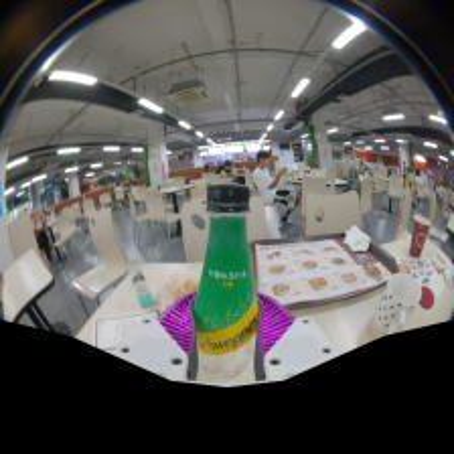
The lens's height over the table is 10 inches.
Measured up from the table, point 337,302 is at 0 inches.
